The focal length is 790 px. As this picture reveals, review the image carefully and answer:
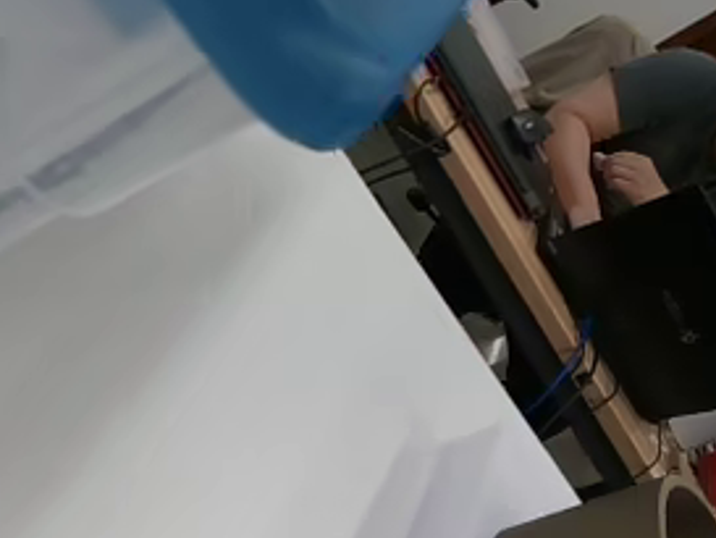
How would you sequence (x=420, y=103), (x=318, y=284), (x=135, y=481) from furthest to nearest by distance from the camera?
(x=420, y=103)
(x=318, y=284)
(x=135, y=481)

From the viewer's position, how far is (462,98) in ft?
3.758

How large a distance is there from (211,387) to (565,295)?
90.9 cm

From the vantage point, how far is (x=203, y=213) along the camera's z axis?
1.471ft

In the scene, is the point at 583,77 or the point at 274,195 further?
the point at 583,77

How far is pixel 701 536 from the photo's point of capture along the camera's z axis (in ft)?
1.550

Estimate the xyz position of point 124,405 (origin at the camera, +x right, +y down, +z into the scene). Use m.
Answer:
(-0.100, 0.059, 0.345)

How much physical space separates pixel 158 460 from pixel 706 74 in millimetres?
1430

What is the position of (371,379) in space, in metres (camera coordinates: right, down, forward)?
(0.008, 0.071, 0.511)

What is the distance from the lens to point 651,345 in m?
1.185

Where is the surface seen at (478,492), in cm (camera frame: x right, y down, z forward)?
(7.0, 12.9, 45.7)

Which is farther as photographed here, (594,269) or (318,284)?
(594,269)

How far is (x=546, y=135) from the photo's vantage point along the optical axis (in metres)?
1.246

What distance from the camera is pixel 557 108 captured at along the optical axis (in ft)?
5.149

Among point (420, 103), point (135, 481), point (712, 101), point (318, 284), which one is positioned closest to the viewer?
point (135, 481)

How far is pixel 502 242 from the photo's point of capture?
1.119 meters

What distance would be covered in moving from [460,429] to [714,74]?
1186mm

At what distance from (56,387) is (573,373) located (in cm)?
95.4

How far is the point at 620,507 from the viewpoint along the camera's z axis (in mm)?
393

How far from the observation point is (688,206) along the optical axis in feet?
3.449

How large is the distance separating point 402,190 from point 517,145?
1.280 m

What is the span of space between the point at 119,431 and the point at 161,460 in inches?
0.92
